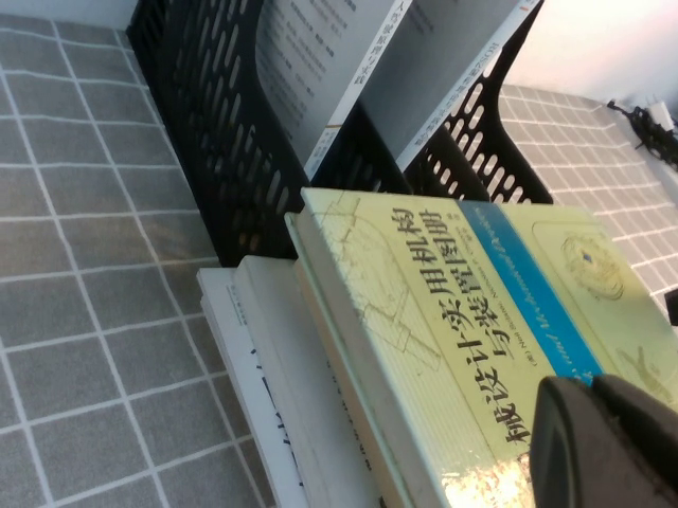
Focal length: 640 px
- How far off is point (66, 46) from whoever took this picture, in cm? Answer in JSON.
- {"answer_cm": 48}
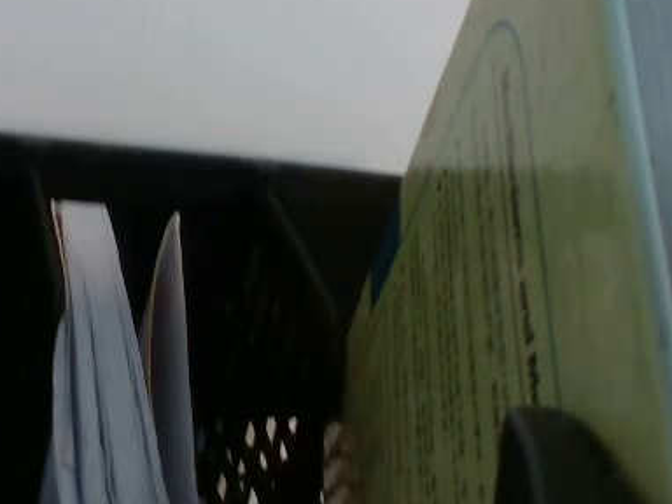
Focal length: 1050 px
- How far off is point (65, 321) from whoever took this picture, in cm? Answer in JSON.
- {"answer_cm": 30}
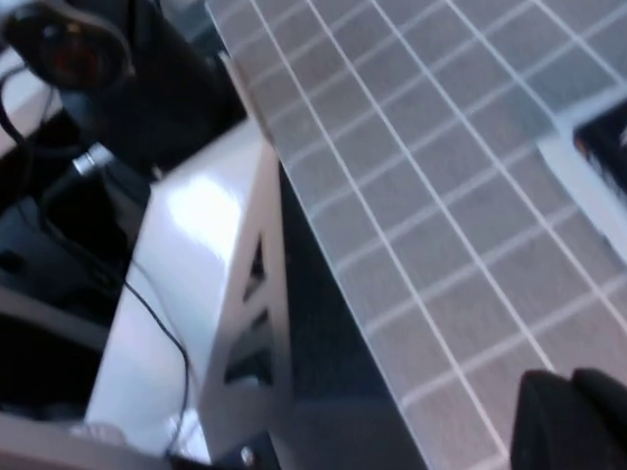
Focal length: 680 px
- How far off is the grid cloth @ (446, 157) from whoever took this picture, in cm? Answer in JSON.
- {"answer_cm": 40}
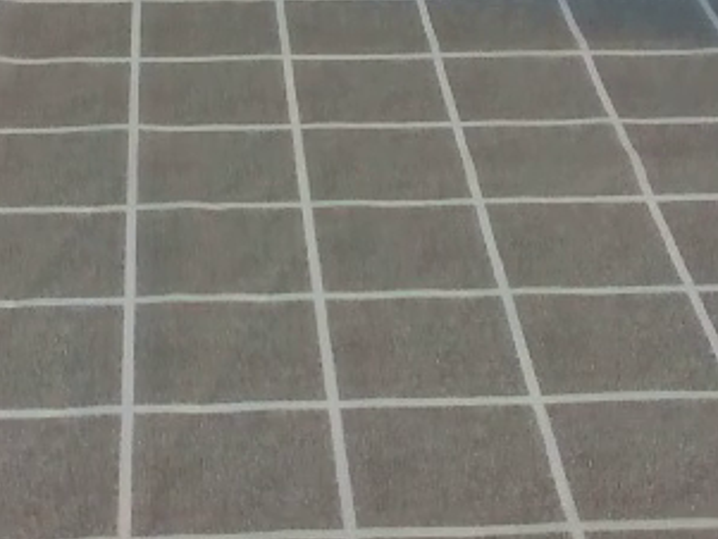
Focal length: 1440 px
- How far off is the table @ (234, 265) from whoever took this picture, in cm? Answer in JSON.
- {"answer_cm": 38}
